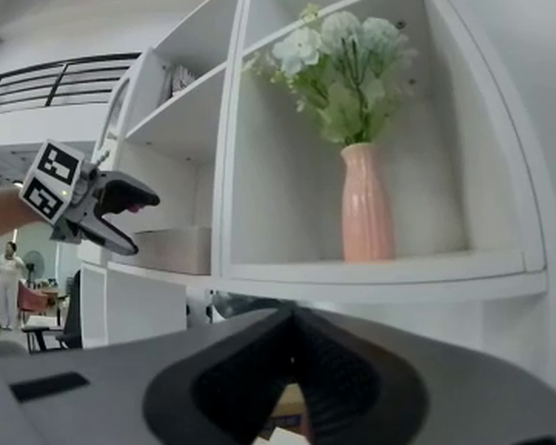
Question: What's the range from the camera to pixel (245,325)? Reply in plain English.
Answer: Pixel (245,325) is at a depth of 3.9 in.

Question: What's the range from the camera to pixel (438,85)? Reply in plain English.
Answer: Pixel (438,85) is at a depth of 10.1 in.

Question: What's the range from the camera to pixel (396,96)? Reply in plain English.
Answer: Pixel (396,96) is at a depth of 8.8 in.

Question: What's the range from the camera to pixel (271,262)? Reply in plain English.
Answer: Pixel (271,262) is at a depth of 12.2 in.

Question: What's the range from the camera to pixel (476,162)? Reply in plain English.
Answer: Pixel (476,162) is at a depth of 7.1 in.

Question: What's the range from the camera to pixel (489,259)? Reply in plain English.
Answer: Pixel (489,259) is at a depth of 4.6 in.

